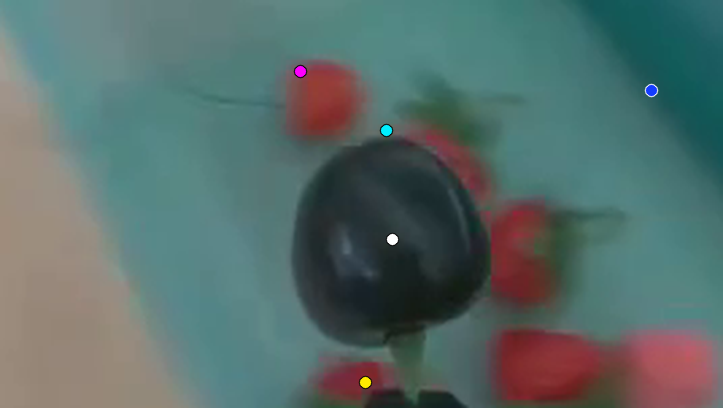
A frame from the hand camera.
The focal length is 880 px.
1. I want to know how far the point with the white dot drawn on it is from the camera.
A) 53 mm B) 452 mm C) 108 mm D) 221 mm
C
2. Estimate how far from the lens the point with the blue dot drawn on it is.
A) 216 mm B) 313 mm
B
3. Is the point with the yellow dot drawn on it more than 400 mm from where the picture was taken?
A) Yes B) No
B
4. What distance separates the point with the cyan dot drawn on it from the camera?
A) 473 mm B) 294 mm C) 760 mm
B
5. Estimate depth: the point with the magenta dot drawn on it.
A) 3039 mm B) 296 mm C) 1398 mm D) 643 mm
B
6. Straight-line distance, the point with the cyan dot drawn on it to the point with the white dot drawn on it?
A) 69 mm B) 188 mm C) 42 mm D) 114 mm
B
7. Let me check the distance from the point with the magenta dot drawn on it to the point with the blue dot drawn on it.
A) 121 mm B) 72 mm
A
